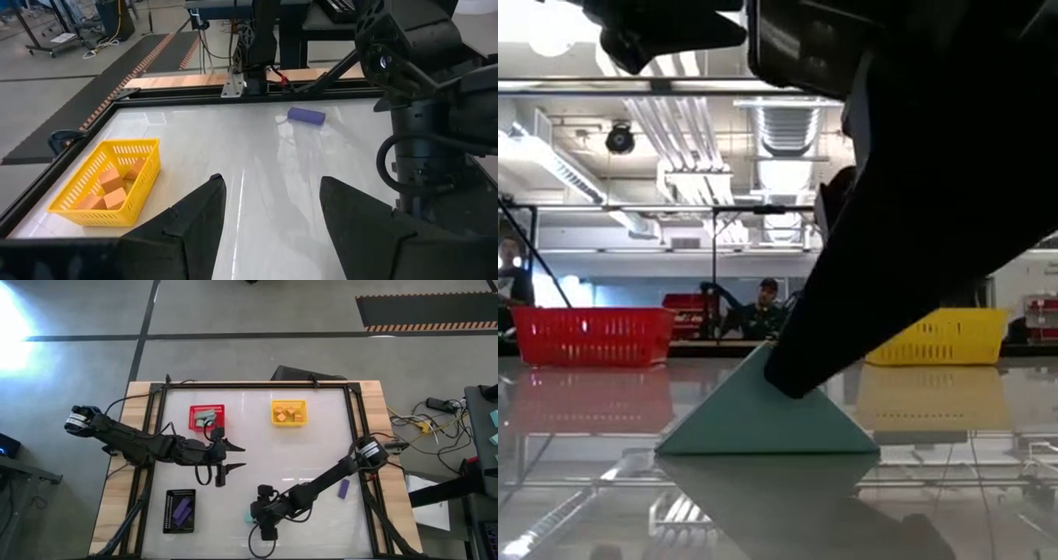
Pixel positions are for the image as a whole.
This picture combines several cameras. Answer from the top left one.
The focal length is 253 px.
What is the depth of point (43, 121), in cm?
231.8
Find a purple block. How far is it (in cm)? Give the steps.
Pixel: (305, 116)
Edge pixels: (288, 112), (324, 119)
Size in pixels = √((324 − 288)² + (119 − 112)²) = 37 px
Actual size ≈ 8.0 cm
Distance from the camera = focal length × actual size ÷ size in pixels = 253 × 8.0 ÷ 37 = 54.7 cm
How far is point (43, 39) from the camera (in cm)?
389.7
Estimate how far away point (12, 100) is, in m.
2.699
